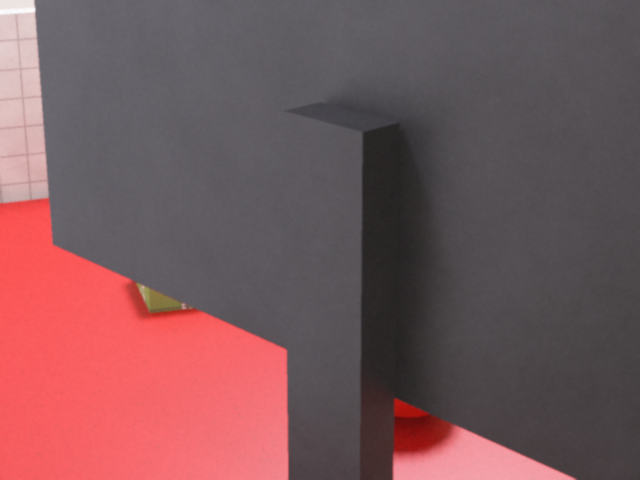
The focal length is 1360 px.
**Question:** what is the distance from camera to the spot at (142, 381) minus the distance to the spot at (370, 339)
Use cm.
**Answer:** 34.9 cm

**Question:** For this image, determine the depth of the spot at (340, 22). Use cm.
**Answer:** 66.3 cm

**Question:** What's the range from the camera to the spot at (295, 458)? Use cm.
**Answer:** 73.0 cm

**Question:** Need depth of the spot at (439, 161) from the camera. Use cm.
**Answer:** 63.6 cm

